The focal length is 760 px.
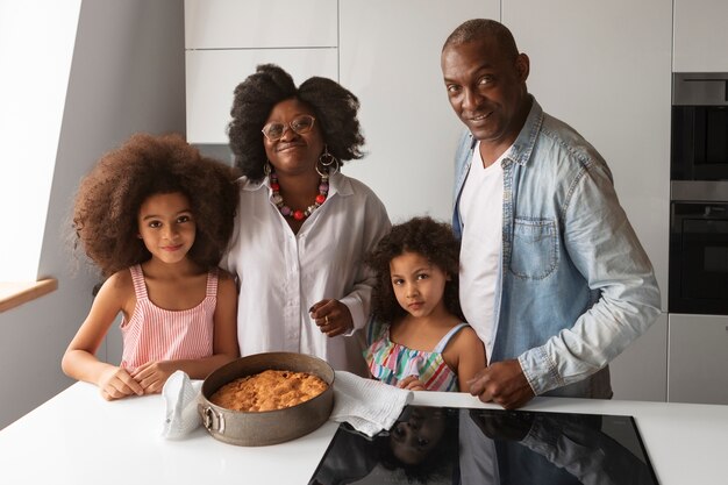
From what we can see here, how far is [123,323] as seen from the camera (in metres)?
1.69

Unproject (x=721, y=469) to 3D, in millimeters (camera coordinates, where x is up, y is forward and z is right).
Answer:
(-327, 1098, 515)

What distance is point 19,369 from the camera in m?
2.27

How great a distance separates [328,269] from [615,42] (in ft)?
5.15

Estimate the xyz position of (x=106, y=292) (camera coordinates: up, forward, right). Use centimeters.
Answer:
(-11, 164, -56)

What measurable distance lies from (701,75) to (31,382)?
7.94ft

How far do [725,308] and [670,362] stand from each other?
0.27 m

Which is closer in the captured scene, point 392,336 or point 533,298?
point 533,298

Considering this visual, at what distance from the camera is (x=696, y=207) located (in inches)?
106

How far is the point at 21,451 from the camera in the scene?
1173mm

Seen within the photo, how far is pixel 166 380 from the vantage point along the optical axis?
52.8 inches

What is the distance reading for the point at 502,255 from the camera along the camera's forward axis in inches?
56.8

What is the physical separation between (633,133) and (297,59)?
4.05 feet

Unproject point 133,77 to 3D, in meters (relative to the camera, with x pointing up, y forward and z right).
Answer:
(0.59, 2.74, -0.83)

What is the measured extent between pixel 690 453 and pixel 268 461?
2.08ft

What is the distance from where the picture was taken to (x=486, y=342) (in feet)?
5.11

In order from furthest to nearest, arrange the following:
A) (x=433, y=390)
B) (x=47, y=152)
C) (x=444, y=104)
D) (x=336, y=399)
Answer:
(x=444, y=104), (x=47, y=152), (x=433, y=390), (x=336, y=399)

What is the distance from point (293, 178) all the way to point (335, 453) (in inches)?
28.1

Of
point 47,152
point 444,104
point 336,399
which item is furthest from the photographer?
point 444,104

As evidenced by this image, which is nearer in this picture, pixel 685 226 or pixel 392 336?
pixel 392 336

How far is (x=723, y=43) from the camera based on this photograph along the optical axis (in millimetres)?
2588

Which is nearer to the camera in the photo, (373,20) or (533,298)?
(533,298)

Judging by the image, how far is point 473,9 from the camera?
270cm
